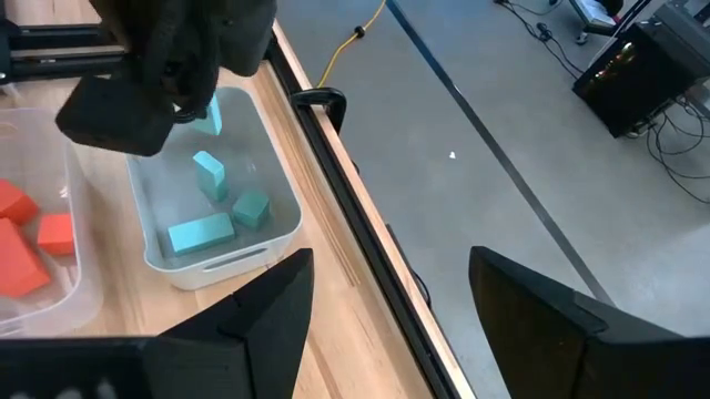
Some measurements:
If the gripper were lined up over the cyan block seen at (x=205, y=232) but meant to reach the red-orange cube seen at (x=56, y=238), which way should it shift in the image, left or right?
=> Left.
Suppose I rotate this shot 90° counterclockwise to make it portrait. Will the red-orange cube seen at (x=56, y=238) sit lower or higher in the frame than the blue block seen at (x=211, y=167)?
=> Lower.
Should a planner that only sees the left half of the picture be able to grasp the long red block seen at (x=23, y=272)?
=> Yes.
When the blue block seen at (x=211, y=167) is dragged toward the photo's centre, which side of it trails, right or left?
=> Left.
